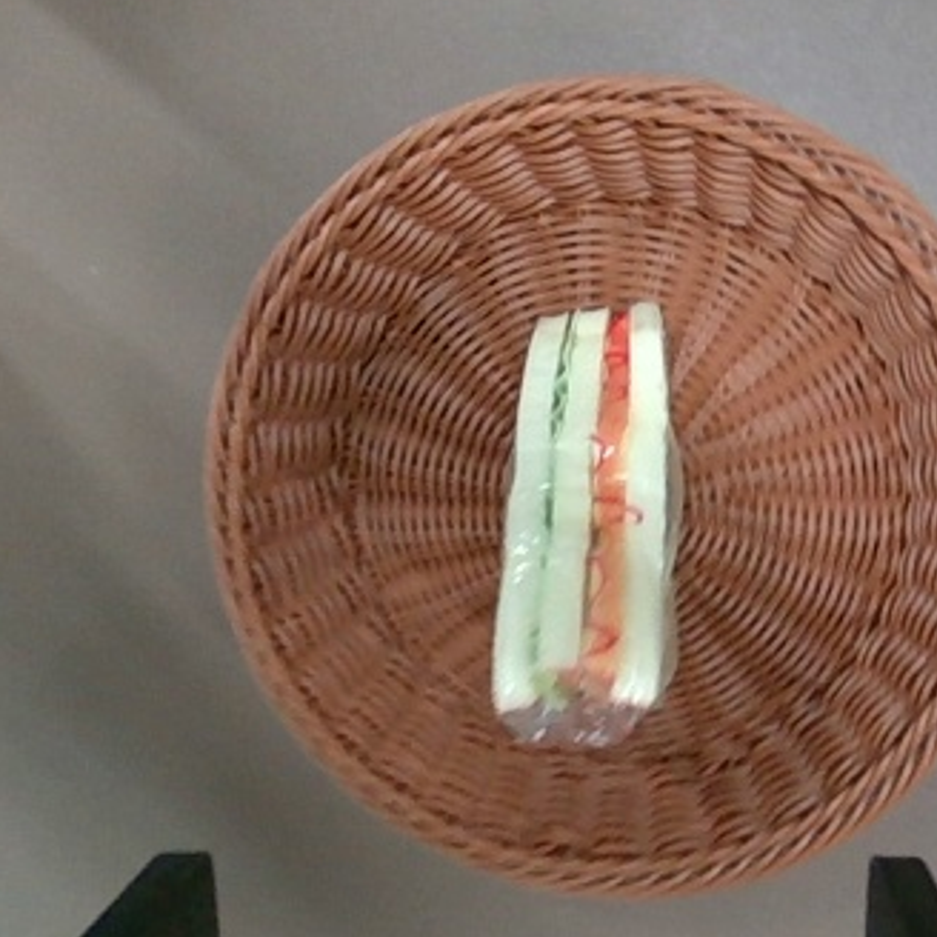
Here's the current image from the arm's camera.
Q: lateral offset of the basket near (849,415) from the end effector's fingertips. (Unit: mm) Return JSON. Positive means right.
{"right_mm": 95}
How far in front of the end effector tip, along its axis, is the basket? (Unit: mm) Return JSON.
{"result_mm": 263}
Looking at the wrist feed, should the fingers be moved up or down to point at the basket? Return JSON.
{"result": "up"}
